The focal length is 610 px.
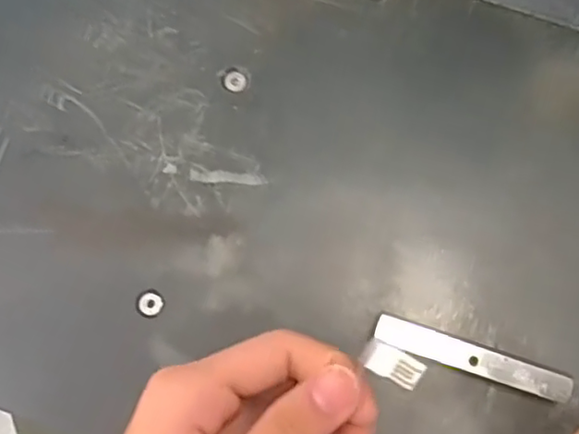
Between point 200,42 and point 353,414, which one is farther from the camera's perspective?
point 200,42

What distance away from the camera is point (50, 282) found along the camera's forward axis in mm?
331

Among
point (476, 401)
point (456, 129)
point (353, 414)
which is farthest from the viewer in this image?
point (456, 129)

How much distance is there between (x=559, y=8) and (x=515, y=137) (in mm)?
84

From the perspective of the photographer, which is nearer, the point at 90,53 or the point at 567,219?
the point at 567,219

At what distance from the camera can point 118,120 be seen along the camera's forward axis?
13.38 inches

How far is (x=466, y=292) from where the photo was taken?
1.030 ft

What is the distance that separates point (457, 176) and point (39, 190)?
22.6 centimetres

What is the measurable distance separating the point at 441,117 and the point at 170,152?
0.495 feet

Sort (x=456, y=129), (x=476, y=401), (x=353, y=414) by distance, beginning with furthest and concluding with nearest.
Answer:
(x=456, y=129), (x=476, y=401), (x=353, y=414)

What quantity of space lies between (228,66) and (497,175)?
161mm

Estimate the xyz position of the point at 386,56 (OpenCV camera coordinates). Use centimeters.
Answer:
(5.5, -9.1, 34.3)

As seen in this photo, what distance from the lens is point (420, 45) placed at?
1.124 ft

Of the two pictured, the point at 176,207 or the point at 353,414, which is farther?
the point at 176,207

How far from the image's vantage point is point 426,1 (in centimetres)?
34.7

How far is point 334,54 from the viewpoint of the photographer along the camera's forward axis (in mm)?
345

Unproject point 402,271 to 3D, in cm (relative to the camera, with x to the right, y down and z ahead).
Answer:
(5.9, 2.8, 31.8)

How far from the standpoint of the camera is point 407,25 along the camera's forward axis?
13.60 inches

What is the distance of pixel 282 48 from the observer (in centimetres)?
34.8

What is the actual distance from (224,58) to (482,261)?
182 millimetres

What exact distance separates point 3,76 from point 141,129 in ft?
0.27

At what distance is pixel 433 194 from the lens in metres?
0.33

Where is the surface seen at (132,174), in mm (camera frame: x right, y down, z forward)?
(-85, -23, 335)
